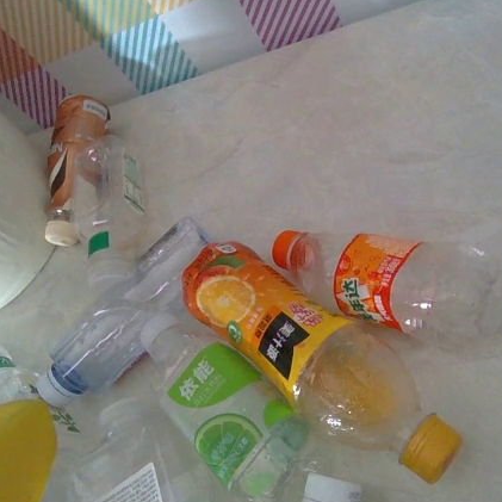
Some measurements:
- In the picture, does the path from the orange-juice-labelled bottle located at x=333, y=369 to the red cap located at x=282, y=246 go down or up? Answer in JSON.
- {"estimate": "up"}
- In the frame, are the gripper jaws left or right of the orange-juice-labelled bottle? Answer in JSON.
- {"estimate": "left"}
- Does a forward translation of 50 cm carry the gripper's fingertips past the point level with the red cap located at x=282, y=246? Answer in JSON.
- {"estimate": true}
